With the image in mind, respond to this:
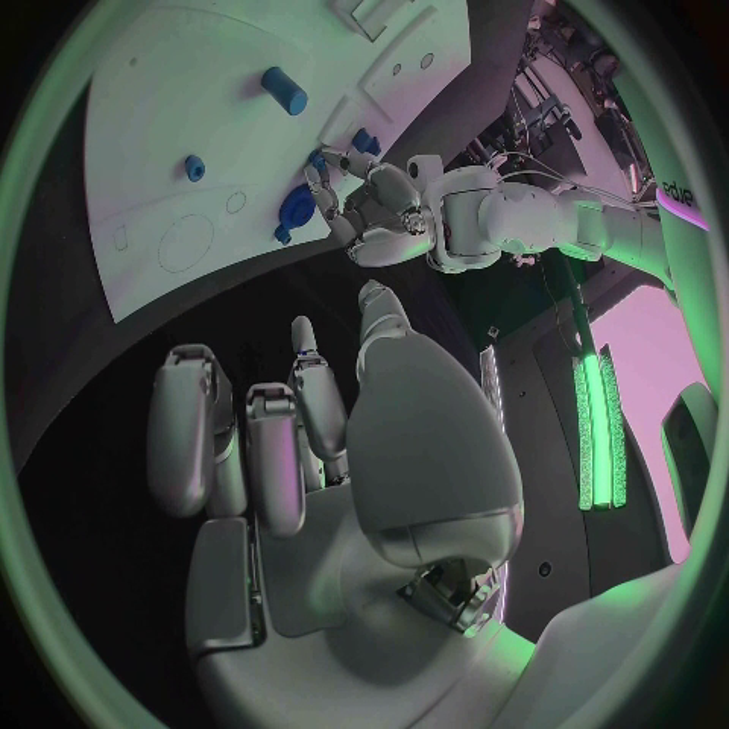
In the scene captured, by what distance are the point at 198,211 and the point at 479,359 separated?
3668mm

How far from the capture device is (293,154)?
17.4cm

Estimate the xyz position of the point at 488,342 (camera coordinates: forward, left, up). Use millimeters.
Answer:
(2960, -2110, 281)

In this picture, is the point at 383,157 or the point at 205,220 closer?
the point at 205,220

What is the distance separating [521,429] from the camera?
6.431 feet

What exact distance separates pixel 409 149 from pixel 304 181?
26.1 centimetres

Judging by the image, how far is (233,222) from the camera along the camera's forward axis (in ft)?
0.620

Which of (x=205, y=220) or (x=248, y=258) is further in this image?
(x=248, y=258)

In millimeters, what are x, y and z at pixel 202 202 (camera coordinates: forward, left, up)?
(136, 147, 121)

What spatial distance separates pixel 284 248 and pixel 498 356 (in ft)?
10.900

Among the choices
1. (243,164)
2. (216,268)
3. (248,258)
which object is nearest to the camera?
(243,164)

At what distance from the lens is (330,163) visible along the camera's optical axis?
195 mm

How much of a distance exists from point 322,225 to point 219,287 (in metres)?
0.213

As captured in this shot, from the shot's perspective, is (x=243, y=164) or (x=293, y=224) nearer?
(x=243, y=164)

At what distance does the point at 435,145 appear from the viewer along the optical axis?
0.365 metres

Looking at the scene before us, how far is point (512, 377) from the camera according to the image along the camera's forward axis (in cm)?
238.1

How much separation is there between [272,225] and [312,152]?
0.329ft

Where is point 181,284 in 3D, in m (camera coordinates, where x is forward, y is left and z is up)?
(0.188, 0.217, 0.078)

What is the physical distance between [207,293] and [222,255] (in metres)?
0.067

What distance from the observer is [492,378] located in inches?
105.35

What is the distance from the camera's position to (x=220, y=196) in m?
0.149

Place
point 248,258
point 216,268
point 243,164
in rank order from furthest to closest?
point 248,258 → point 216,268 → point 243,164

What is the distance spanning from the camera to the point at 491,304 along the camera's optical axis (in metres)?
2.636
